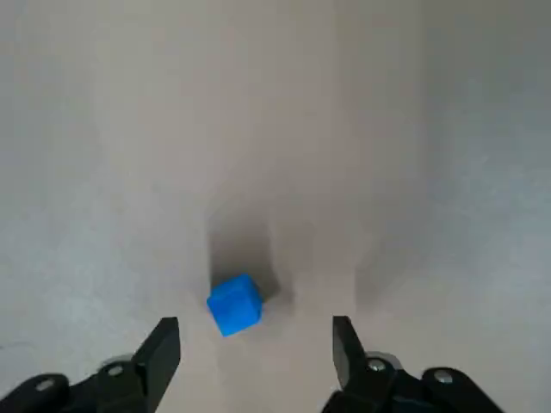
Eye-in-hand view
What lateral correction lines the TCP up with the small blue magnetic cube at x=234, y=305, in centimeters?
left: 1.1cm
